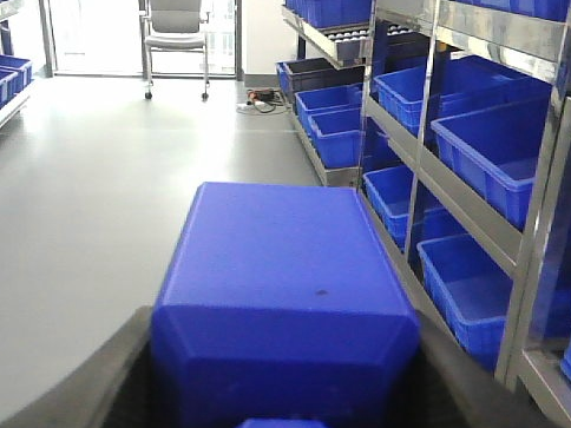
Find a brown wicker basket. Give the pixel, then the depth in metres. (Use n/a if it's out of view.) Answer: n/a
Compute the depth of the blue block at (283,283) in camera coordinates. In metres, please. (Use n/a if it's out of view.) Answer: Looks like 0.11 m.
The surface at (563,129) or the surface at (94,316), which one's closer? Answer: The surface at (563,129) sits closer.
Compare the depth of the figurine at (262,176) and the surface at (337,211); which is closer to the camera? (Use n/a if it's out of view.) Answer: n/a
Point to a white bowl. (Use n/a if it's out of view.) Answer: n/a
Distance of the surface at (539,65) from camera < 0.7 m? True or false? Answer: False
